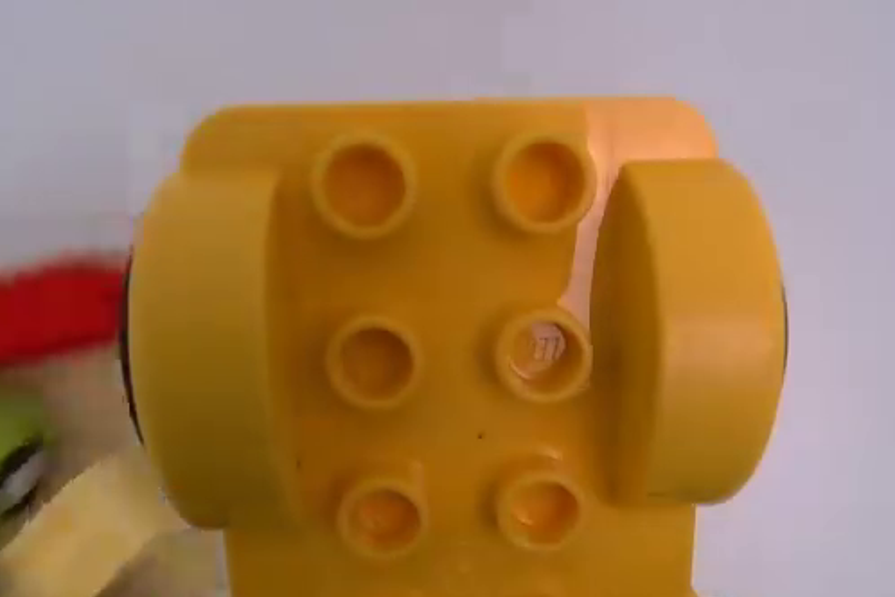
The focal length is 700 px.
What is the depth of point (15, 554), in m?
0.23
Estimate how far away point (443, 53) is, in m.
0.25
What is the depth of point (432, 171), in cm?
6.9
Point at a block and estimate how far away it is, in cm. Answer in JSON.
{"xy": [455, 551], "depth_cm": 7.8}
